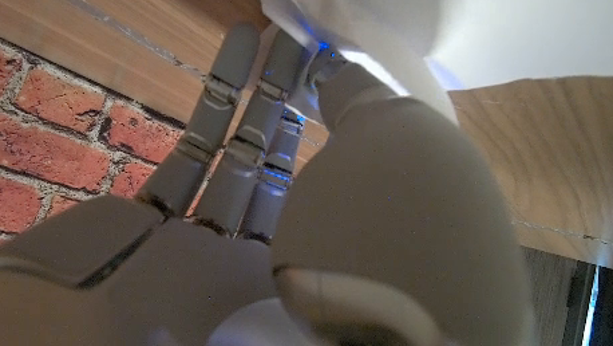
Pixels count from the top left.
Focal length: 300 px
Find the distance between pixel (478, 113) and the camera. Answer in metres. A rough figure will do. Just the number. 0.15
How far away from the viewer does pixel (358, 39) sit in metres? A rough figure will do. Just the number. 0.10
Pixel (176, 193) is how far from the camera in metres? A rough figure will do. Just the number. 0.10
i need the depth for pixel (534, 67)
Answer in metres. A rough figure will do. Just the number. 0.11
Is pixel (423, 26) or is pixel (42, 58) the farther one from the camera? pixel (42, 58)
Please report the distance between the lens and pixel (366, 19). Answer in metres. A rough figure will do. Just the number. 0.10
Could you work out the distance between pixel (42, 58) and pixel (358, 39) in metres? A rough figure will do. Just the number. 0.44
